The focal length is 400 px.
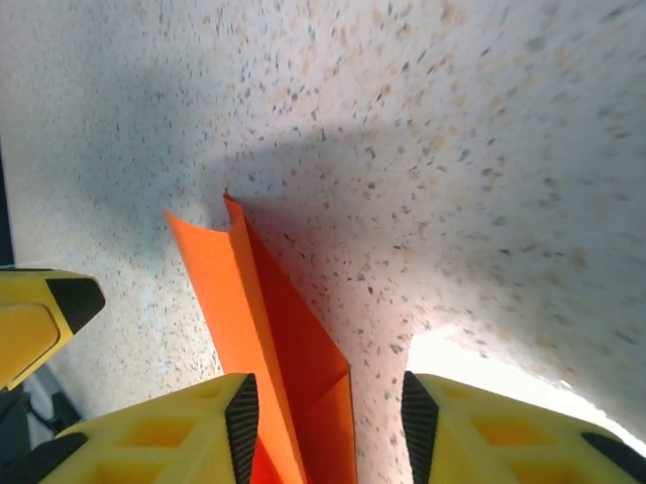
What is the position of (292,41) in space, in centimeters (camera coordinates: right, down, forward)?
(-1.2, -7.5, 14.5)

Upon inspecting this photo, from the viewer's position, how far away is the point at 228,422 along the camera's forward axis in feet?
0.229

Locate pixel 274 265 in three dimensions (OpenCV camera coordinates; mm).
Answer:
(-21, 8, 169)

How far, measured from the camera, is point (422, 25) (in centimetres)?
11.1

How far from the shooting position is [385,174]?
126mm

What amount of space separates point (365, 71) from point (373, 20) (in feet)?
0.048

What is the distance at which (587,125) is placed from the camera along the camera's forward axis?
8.8 cm

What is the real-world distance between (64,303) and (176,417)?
0.146 meters

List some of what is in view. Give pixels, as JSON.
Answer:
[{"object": "creased paper", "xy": [278, 333]}]

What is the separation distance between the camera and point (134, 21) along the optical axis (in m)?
0.224

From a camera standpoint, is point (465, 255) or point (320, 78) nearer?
point (465, 255)

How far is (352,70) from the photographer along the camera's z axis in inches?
5.07

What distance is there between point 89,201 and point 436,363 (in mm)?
305

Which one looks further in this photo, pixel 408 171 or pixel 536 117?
pixel 408 171

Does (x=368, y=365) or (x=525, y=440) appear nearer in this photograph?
(x=525, y=440)

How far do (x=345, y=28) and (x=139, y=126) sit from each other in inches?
6.34

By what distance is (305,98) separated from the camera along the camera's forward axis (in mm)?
145

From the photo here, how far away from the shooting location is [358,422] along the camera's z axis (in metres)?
0.148
